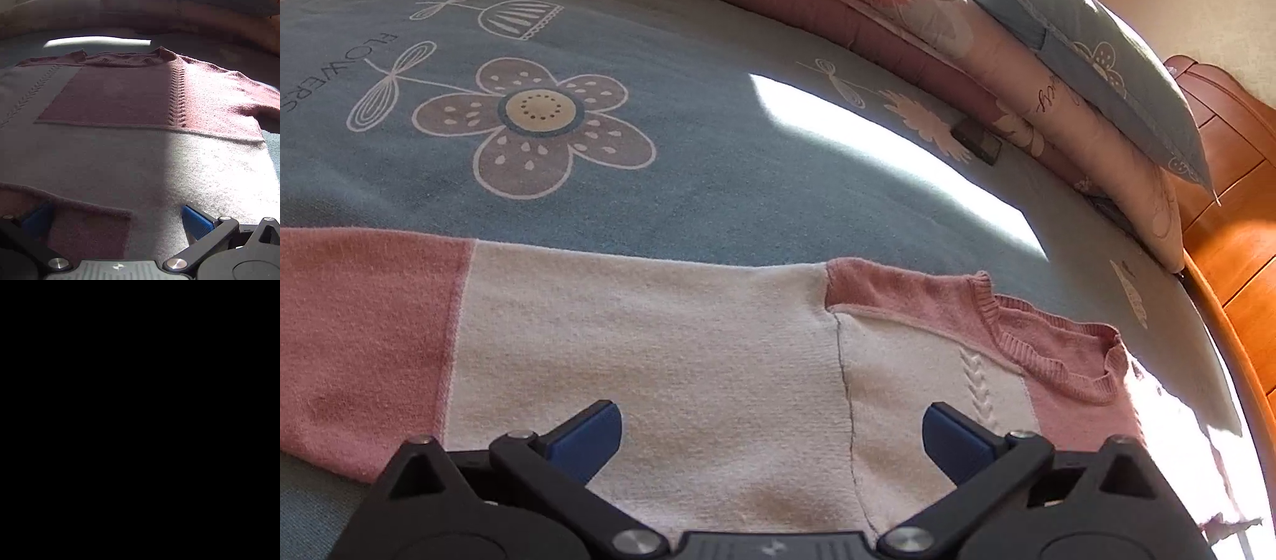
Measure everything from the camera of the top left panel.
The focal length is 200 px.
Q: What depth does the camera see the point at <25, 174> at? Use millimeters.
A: 162 mm
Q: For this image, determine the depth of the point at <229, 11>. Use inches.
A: 26.1 in
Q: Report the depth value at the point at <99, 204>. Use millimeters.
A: 146 mm
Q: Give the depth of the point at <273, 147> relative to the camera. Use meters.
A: 0.211 m
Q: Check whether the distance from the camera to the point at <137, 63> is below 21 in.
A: yes
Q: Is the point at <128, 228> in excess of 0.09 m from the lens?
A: yes
